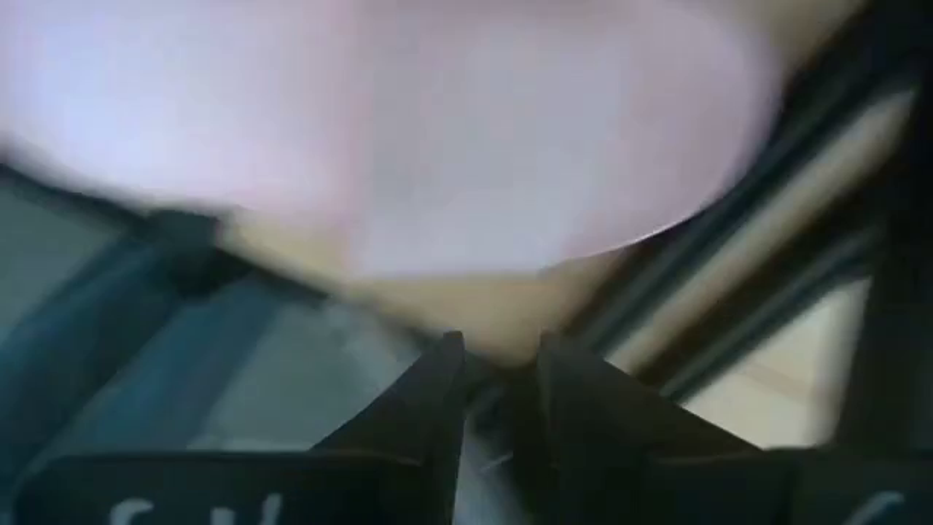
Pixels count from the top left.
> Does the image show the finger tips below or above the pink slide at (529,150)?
below
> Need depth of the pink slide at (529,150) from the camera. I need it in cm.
14.9
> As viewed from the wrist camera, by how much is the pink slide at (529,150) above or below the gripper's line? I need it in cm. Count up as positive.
3.7
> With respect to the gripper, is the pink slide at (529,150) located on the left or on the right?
right
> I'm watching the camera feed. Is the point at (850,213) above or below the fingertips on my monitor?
above
